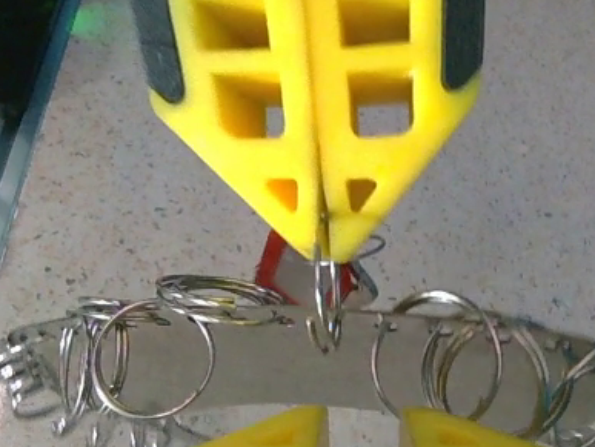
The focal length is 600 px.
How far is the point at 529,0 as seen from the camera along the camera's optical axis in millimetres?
521

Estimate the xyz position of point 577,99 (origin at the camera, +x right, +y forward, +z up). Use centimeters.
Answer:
(21.2, 43.6, 9.5)

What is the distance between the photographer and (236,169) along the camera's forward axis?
3.79 inches

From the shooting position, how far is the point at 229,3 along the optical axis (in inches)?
3.44

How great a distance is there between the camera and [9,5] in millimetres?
374

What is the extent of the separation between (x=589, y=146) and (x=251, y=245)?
252mm

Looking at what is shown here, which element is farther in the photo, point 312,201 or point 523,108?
point 523,108

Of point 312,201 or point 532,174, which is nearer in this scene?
point 312,201

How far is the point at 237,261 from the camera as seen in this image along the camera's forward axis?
1.011 feet

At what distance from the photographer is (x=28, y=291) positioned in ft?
0.93

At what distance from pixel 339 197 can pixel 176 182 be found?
0.25 m

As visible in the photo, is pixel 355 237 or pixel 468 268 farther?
pixel 468 268

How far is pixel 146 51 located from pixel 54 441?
0.667ft

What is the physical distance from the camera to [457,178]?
365 mm

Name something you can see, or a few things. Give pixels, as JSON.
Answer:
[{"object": "strip", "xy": [277, 375]}]

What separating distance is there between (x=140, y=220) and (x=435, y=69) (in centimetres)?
25.3

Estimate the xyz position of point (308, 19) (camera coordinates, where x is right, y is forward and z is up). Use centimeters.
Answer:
(0.2, 8.6, 2.9)

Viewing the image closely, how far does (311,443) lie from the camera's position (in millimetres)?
77
